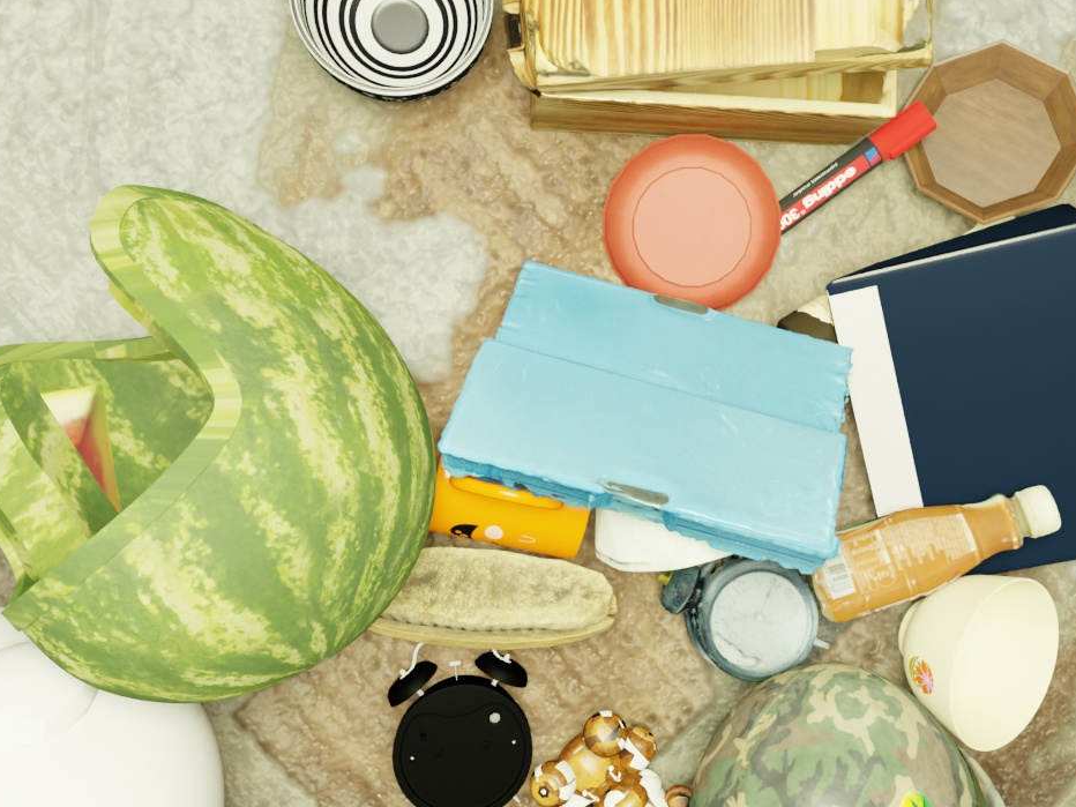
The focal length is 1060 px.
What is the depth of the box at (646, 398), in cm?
64.6
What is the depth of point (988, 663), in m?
0.694
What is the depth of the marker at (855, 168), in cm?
72.7
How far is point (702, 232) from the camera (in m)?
0.685
